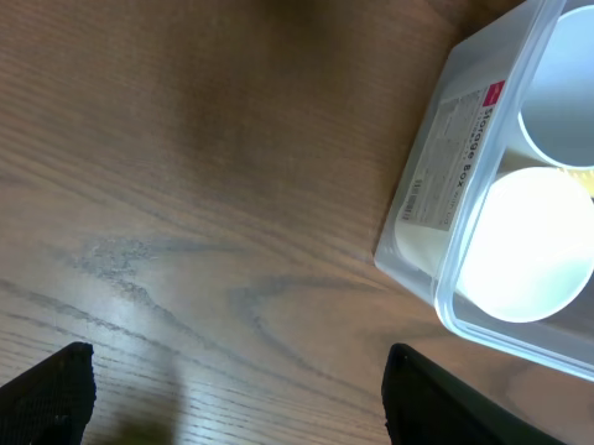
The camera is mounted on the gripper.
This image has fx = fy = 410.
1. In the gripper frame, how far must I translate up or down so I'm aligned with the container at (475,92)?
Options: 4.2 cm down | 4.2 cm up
4.2 cm up
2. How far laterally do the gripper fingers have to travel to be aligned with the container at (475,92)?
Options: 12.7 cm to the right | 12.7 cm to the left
12.7 cm to the right
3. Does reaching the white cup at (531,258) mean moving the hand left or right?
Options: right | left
right
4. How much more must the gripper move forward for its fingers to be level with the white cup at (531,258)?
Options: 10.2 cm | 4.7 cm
10.2 cm
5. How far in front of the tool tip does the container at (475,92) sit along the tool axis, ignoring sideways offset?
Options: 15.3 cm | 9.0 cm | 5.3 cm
15.3 cm
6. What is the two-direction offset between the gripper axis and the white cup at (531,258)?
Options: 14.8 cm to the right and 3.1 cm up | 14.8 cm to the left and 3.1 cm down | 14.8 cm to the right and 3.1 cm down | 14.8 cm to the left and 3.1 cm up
14.8 cm to the right and 3.1 cm down
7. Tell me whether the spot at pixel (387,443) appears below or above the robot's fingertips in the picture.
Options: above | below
below
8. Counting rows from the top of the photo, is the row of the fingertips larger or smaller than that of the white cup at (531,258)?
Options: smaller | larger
larger
